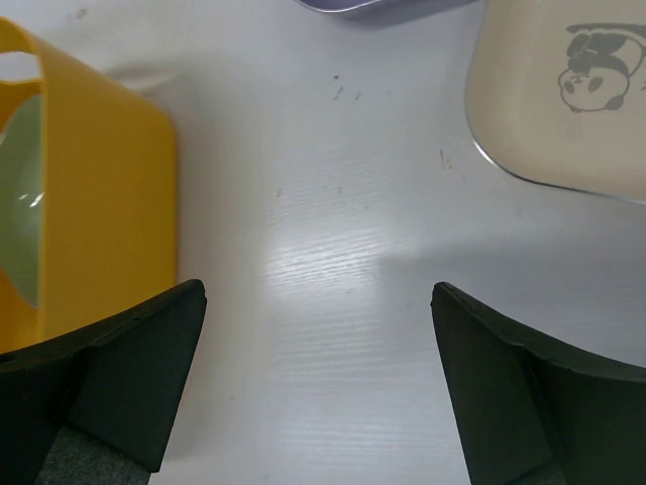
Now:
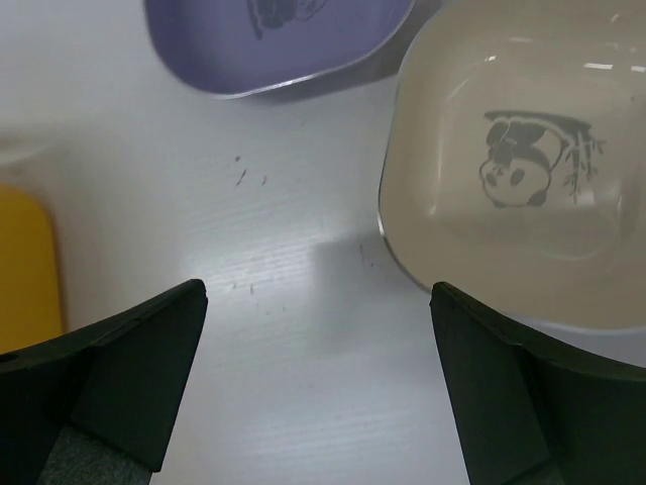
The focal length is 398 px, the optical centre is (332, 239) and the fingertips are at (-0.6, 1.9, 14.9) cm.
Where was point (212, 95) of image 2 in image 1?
[318, 9]
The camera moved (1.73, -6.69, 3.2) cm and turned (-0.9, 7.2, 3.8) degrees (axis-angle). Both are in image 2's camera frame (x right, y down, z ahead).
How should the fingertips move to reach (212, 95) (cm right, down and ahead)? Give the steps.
Same point in image 1: (318, 9)
Lens distortion: small
With the camera's turn undone = (318, 9) rotated by (0.9, -7.2, -3.8) degrees = (251, 0)
Parallax in y = 0 - 95 = -95 px
Pixels from centre = 0 - 239 = -239 px
Depth = (focal length · move down - pixels from centre · move ahead) / parallax = (398 · (-6.69) - (-239) · 3.2) / (-95) = (-2662.62 - (-764.8)) / (-95) = -1897.82 / (-95) = 20.0 cm
Right of the camera = (x - centre x) · depth / focal length = (212 - 332) · 20.0 / 398 = -6.0 cm
Down from the camera = (y - centre y) · depth / focal length = (95 - 239) · 20.0 / 398 = -7.2 cm
From the fingertips = (right, down, depth) - fingertips = (-6.0, -7.2, 20.0) - (-0.6, 1.9, 14.9) = (-5.4, -9.1, 5.1) cm
If I closed now, would that point be between the fingertips? no
